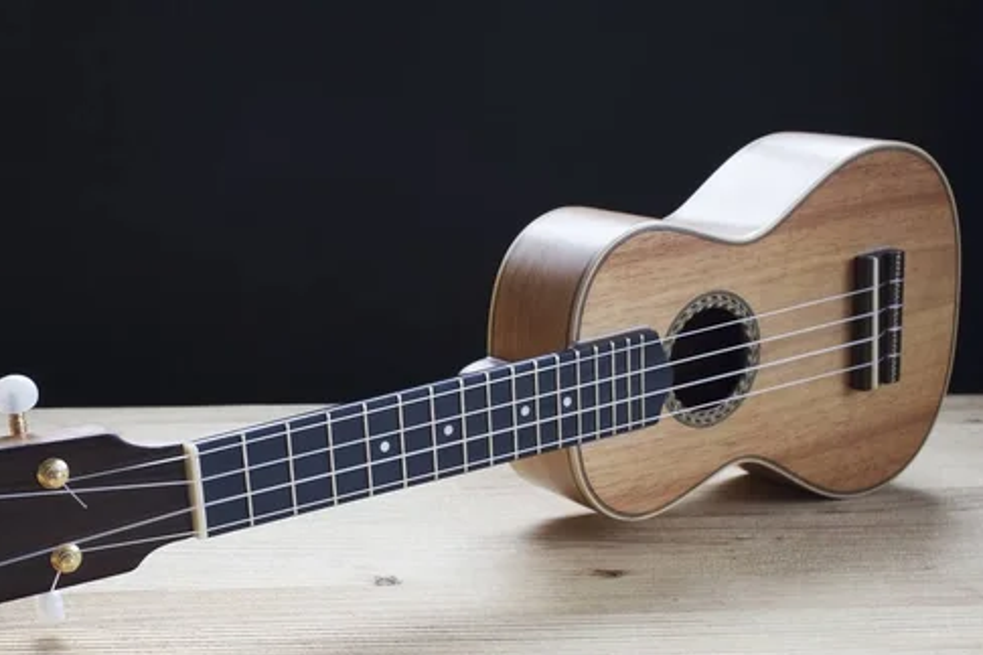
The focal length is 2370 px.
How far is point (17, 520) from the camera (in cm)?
89.8
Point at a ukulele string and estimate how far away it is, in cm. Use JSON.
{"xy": [455, 443], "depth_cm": 98.3}
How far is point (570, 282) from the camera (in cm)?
100.9
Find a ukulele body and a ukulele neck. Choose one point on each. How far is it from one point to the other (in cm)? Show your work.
Ukulele body: pixel (781, 309), depth ≈ 105.9 cm
Ukulele neck: pixel (428, 430), depth ≈ 97.6 cm
Difference across the image ≈ 16.8 cm
Depth difference = 105.9 − 97.6 = 8.3 cm
Total distance = √(difference across the image² + depth difference²) = √(16.8² + 8.3²) = 18.7 cm
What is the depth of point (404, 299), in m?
1.37
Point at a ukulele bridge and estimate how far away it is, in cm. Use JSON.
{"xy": [878, 319], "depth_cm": 108.1}
